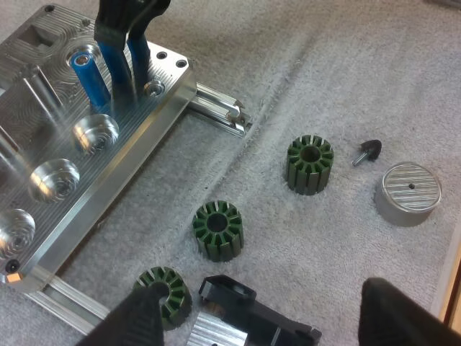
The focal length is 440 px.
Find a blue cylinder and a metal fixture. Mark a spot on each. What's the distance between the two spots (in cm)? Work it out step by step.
Blue cylinder: pixel (83, 65), depth ≈ 33.4 cm
Metal fixture: pixel (408, 190), depth ≈ 35.5 cm
Gap in the image plane ≈ 27.1 cm
Depth gap = 35.5 − 33.4 = 2.1 cm
Straight-line distance = √(gap in the image plane² + depth gap²) = √(27.1² + 2.1²) = 27.2 cm
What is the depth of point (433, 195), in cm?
35.1
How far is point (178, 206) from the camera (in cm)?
38.3
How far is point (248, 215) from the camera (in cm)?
37.6
